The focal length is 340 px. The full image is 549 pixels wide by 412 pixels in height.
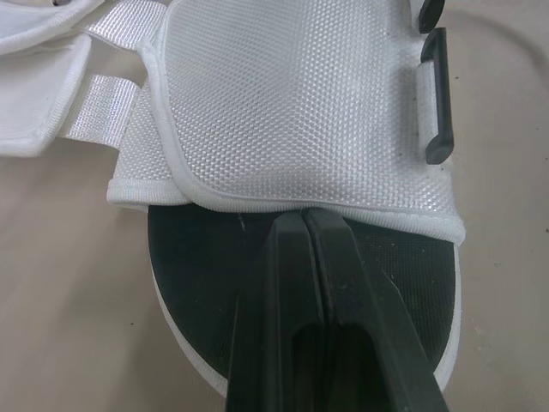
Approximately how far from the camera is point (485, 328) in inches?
3.40

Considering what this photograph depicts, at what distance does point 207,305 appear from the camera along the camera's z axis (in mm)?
96

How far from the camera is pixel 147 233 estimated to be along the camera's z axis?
4.28 inches

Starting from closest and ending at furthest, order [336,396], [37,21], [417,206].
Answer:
[336,396]
[417,206]
[37,21]

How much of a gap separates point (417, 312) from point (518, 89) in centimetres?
10.5

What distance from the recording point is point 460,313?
9.2 cm

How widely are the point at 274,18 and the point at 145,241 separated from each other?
8.6 cm

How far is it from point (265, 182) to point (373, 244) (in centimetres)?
3.4

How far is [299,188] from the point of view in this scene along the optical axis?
8.9cm

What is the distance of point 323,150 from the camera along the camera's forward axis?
0.294ft

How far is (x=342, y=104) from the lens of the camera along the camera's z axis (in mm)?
96

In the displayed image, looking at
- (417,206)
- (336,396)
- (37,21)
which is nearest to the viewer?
(336,396)

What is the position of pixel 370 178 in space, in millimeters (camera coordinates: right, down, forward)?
(24, -7, 87)

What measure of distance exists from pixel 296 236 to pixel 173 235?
5.4cm

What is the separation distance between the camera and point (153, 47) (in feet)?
0.377

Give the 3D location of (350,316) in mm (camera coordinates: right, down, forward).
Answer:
(12, 18, 54)

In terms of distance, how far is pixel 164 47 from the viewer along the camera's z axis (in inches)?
4.44

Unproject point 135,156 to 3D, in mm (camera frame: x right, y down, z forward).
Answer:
(-50, -18, 120)

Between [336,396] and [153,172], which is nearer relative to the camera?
[336,396]

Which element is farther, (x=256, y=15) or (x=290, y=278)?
(x=256, y=15)

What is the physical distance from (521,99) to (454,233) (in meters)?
0.077

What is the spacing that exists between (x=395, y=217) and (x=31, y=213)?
0.132 meters

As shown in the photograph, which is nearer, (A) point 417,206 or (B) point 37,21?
(A) point 417,206
